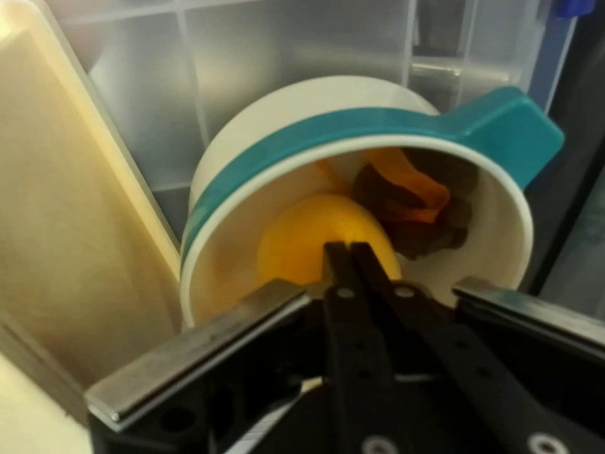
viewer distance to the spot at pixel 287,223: 18.2 centimeters
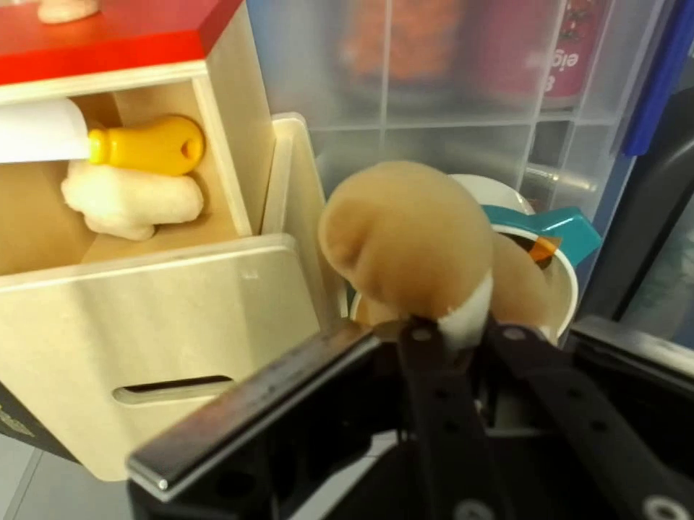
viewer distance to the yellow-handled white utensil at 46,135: 20.5 centimeters
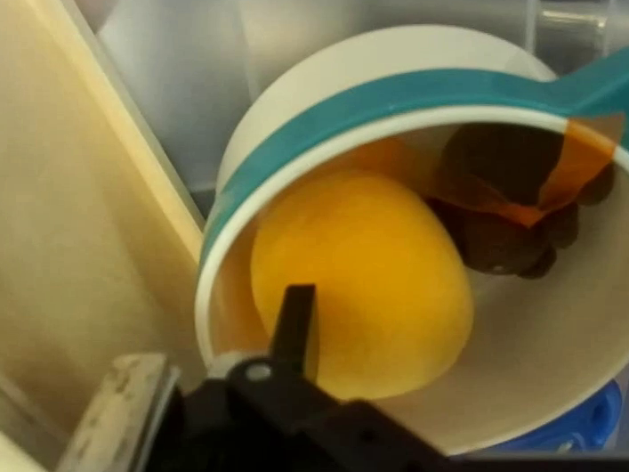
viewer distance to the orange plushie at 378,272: 16.5 centimeters
